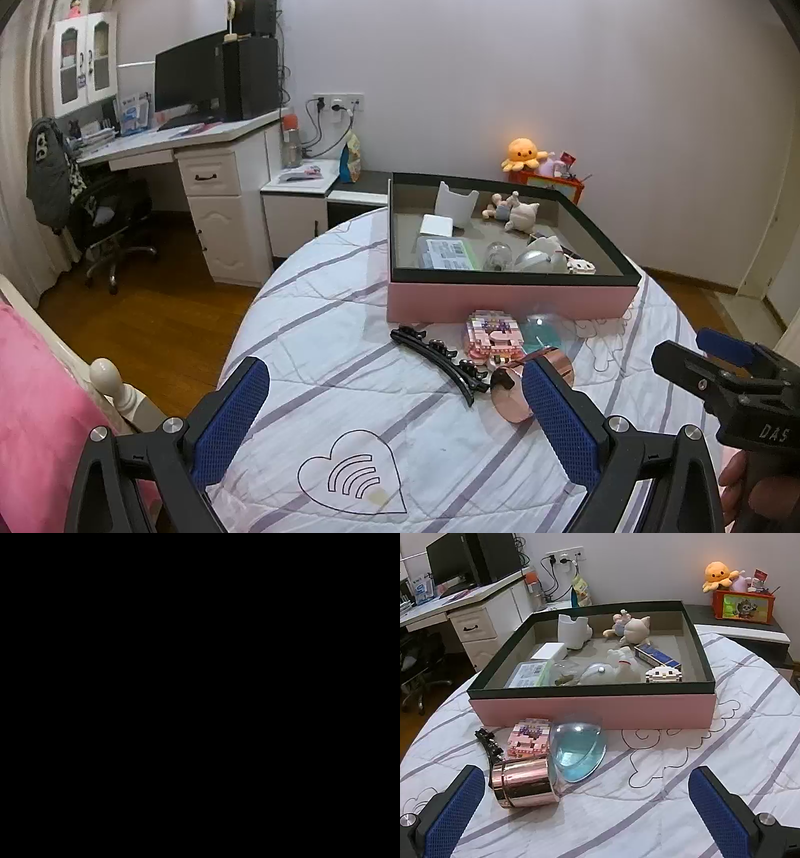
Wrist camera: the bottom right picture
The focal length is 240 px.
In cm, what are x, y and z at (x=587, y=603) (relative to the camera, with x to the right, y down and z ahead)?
(-7.0, -53.4, 135.4)

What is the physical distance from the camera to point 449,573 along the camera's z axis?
1.360 meters

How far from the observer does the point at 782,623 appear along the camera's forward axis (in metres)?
1.151

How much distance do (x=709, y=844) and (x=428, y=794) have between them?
0.952ft

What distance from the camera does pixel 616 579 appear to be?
133.0cm

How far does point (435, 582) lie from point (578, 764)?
1.968 meters

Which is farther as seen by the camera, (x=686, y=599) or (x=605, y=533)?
(x=686, y=599)

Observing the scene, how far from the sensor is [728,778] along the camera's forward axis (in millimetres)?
190

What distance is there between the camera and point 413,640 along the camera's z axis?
1.478 m

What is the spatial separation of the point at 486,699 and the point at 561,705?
0.095 m

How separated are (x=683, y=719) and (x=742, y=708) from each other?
8.3cm

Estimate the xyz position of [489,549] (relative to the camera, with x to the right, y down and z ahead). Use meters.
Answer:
(-0.595, -0.809, 1.072)

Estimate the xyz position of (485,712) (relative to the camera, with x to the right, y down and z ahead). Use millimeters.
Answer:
(-141, 21, 279)

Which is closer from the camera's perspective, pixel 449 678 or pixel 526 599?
pixel 526 599

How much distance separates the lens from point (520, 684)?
29.5 cm

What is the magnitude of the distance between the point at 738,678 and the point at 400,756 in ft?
6.205

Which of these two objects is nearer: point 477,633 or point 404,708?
point 477,633

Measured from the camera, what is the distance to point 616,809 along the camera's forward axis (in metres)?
0.191

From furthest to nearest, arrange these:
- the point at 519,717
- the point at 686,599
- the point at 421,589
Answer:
1. the point at 421,589
2. the point at 686,599
3. the point at 519,717

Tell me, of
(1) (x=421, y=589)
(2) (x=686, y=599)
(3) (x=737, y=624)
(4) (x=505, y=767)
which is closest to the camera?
(4) (x=505, y=767)

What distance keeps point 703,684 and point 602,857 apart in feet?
0.561

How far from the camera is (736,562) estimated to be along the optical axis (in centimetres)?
104.6

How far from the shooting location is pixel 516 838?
17.6cm
